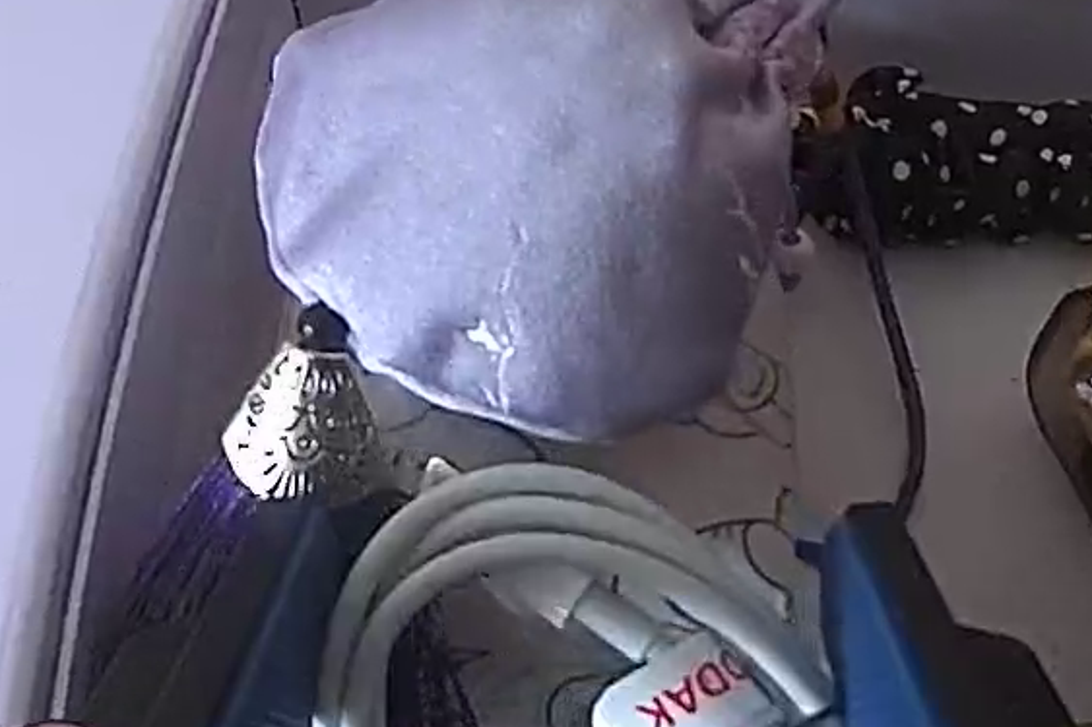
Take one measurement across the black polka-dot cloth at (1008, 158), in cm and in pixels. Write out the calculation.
Physical size ≈ 2.6 cm
Opposite edges: (1008, 242), (1009, 100)
Size in the image = √((1009 - 1008)² + (242 - 100)²) = 142 px
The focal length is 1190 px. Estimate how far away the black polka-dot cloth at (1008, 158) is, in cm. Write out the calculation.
Depth = focal length · physical size / size in the image = 1190 · 2.6 / 142 = 21.8 cm
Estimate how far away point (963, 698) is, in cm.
8.5
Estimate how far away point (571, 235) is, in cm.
11.5
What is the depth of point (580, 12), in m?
0.125
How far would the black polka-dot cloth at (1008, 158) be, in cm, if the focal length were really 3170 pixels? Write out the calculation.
Depth = focal length · physical size / size in the image = 3170 · 2.6 / 142 = 58.0 cm
